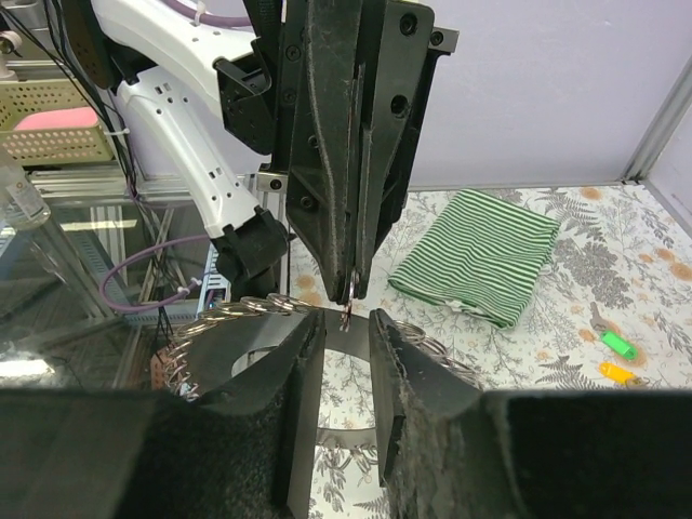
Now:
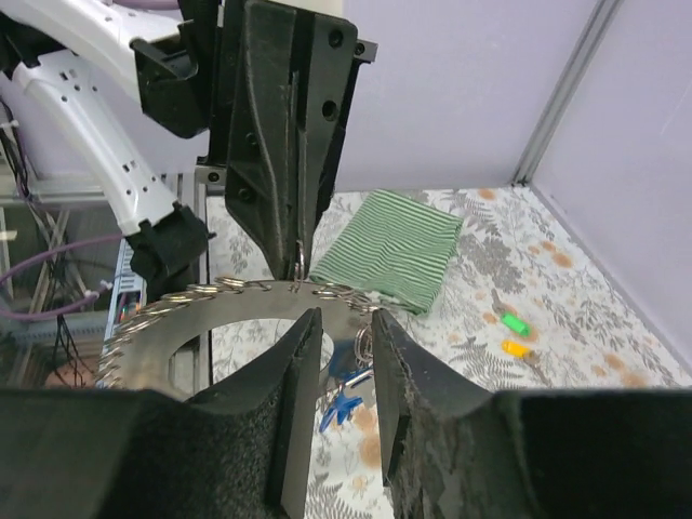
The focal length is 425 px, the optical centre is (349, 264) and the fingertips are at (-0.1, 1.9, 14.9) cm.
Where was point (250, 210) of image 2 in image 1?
[311, 219]
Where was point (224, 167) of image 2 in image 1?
[286, 173]
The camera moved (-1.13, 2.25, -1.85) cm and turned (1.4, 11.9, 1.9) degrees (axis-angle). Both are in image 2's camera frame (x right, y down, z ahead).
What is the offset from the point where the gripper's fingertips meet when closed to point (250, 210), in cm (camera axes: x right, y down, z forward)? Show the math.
In image 1: (311, 219)
Lens distortion: small
Corrected for the turn = (311, 219) rotated by (-1.4, -11.9, -1.9) degrees = (218, 231)
Shift in x = 218 - 250 = -32 px
Pixels from centre = 218 - 349 = -131 px
Depth = (focal length * move right - pixels from centre * move ahead) / shift = (425 * (-1.13) - (-131) * (-1.85)) / (-32) = (-480.25 - 242.35) / (-32) = -722.6 / (-32) = 22.6 cm
Right of the camera = (x - centre x) * depth / focal length = (250 - 349) * 22.6 / 425 = -5.3 cm
Down from the camera = (y - centre y) * depth / focal length = (210 - 264) * 22.6 / 425 = -2.9 cm
From the fingertips = (right, down, depth) - fingertips = (-5.3, -2.9, 22.6) - (-0.1, 1.9, 14.9) = (-5.2, -4.8, 7.7) cm
If I closed now, would that point be between the fingertips? no
